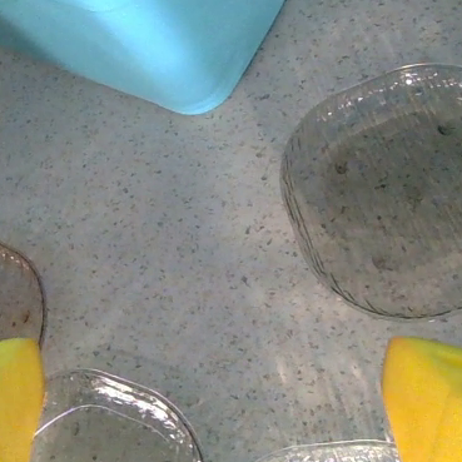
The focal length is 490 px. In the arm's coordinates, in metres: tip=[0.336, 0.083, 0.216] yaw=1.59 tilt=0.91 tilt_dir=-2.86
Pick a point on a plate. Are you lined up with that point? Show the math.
Plate: at (430, 188)
Going straight down, the gripper lands at: (326, 381)
Offset right in the picture ~ 0.071 m
Offset up in the picture ~ 0.104 m
Picture right, in the arm's axes = (cos(yaw), sin(yaw)) = (cos(1.59), sin(1.59)) = (-0.019, 1.000)
Picture up, in the arm's axes = (-sin(yaw), cos(yaw)) = (-1.000, -0.019)
Move = offset right * picture right + offset up * picture up = 0.071 * (-0.019, 1.000) + 0.104 * (-1.000, -0.019) = (-0.105, 0.069) m
Target = tip + move = (0.336, 0.083) + (-0.105, 0.069) = (0.231, 0.152) m
Distance to move = sqrt((-0.105)**2 + 0.069**2) = 0.126 m
Lined up (within 0.02 m)? 0.126 >= 0.02, so no
